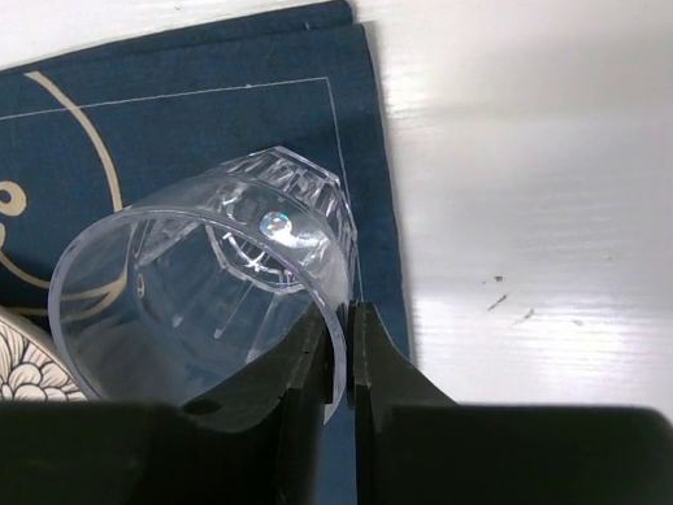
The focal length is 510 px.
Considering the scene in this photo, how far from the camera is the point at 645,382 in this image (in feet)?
0.72

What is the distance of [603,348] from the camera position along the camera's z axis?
21.8 centimetres

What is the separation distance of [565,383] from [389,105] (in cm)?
14.8

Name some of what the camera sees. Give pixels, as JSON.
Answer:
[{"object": "glass", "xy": [196, 291]}]

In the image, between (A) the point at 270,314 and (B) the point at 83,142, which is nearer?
(A) the point at 270,314

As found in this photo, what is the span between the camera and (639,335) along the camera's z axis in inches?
8.35

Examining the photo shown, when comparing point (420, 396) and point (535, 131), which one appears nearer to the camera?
point (420, 396)

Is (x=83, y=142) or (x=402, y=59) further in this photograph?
(x=83, y=142)

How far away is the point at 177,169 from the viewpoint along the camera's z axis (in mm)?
234

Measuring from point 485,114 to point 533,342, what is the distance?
0.10 m

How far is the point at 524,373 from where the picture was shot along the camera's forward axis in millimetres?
232

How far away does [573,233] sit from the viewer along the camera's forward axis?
0.20 m

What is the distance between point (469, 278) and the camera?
0.726ft

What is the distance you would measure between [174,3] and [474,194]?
0.14 metres

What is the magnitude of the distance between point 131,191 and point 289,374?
7.19 inches

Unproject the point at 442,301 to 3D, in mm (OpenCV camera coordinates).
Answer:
(48, 22, 228)

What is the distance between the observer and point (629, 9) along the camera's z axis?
170mm

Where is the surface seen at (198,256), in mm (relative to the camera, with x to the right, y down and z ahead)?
(-52, 1, 196)
